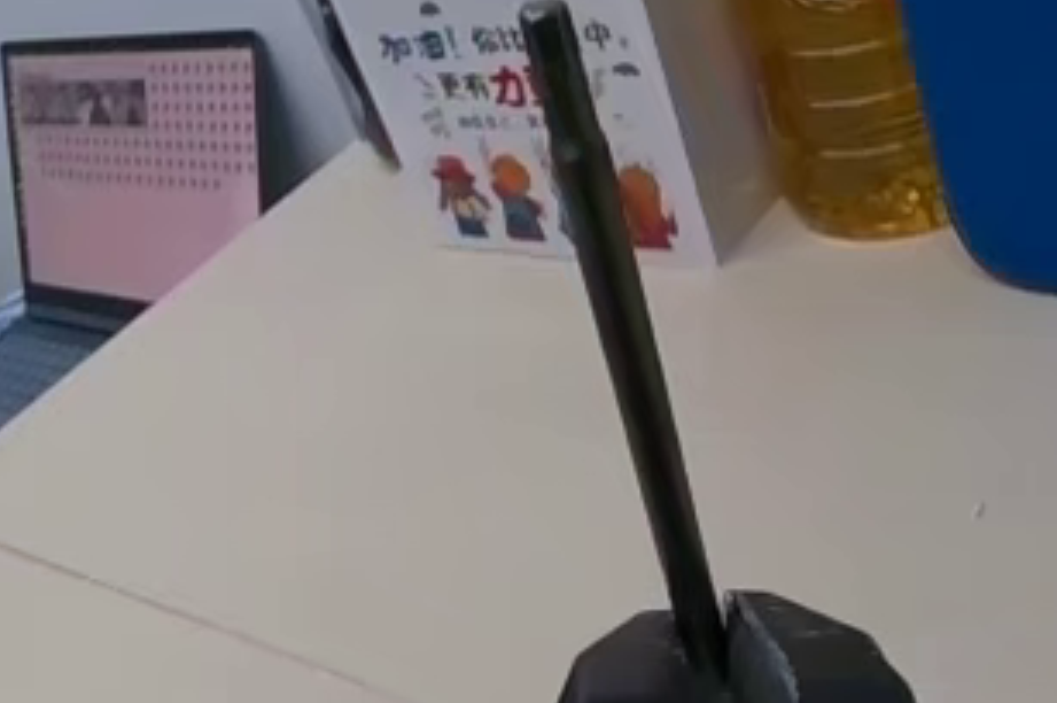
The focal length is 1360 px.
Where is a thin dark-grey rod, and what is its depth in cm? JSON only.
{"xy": [621, 339], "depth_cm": 8.9}
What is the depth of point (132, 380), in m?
0.676
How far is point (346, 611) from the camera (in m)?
0.479
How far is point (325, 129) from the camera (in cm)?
90.8
